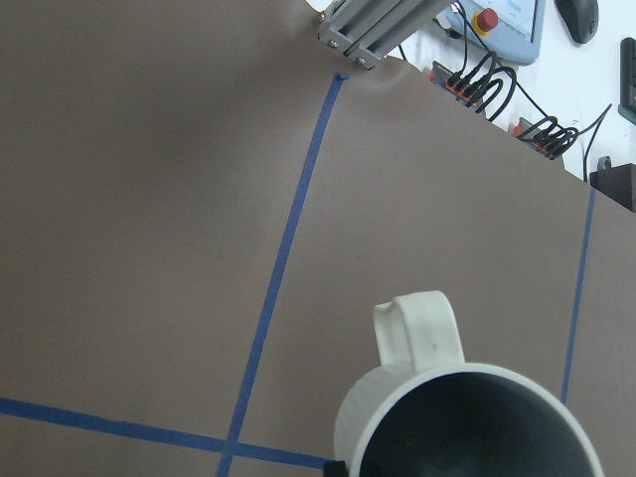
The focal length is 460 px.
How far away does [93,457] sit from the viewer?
326 millimetres

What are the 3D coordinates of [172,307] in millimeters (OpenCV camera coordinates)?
(-114, 52, 361)

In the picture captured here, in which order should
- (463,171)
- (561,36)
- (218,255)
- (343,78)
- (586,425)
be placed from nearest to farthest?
(218,255), (343,78), (463,171), (586,425), (561,36)

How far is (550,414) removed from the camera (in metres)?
0.178

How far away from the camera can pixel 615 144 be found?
842 millimetres

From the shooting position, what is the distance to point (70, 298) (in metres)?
0.330

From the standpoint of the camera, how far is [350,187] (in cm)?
44.8

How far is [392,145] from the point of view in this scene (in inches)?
18.75

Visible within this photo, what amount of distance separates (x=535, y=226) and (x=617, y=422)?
28.7cm

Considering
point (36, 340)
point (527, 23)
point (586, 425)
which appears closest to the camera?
point (36, 340)

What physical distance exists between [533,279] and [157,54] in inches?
18.51

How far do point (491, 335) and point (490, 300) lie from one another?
0.126ft

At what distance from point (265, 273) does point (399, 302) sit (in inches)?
9.48

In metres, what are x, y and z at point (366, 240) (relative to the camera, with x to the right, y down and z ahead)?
(0.046, 0.000, 0.450)

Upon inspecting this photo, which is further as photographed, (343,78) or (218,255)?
(343,78)

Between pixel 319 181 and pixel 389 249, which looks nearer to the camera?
pixel 319 181

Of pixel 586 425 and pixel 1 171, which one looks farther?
pixel 586 425

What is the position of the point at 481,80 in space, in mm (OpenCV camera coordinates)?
(217, -214, 617)

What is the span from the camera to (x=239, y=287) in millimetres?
388

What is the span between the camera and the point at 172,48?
383mm

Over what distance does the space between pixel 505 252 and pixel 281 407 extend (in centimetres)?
31.3

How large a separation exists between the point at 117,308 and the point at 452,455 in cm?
25.3

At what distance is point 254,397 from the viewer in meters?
0.384
